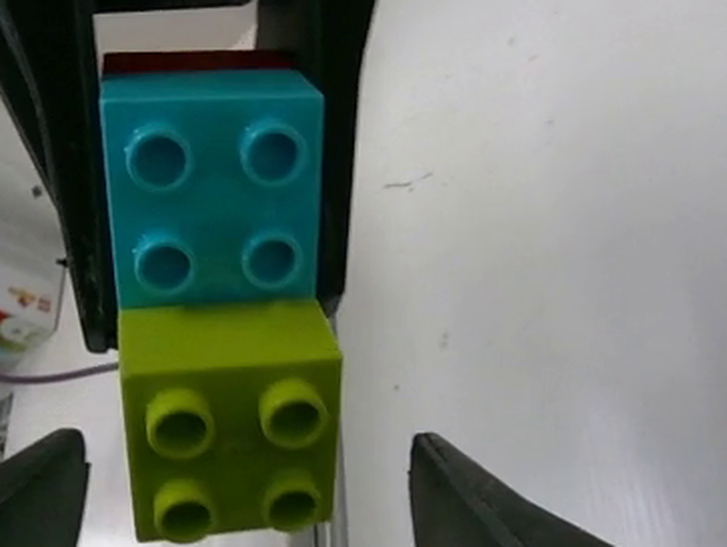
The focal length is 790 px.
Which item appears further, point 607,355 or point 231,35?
point 231,35

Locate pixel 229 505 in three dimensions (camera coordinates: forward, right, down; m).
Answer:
(0.115, -0.020, 0.035)

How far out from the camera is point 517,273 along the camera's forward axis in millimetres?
427

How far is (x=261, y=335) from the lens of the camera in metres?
0.114

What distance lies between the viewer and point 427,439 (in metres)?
0.144

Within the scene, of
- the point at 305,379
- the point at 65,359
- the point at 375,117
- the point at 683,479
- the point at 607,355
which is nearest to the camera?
the point at 305,379

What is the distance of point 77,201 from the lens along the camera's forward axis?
122mm

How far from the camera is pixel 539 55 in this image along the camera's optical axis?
18.87 inches

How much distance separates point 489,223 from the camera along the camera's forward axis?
0.457 m

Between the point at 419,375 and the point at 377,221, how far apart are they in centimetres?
12.5

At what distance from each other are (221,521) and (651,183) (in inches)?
12.83

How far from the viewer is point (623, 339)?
1.207 ft

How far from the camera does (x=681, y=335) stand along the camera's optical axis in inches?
13.73

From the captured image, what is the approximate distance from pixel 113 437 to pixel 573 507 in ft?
1.513

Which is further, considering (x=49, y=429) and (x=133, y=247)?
(x=49, y=429)

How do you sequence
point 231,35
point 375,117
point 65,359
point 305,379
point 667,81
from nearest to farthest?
point 305,379, point 667,81, point 375,117, point 231,35, point 65,359

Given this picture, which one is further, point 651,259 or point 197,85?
point 651,259

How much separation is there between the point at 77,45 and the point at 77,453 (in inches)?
2.78

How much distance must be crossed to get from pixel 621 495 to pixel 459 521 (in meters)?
0.259

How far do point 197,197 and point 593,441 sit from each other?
0.286 metres

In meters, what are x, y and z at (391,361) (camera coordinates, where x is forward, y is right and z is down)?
(0.470, 0.016, 0.053)

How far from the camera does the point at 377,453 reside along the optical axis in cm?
44.9

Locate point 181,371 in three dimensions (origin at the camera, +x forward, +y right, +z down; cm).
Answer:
(10.5, -2.5, 1.3)
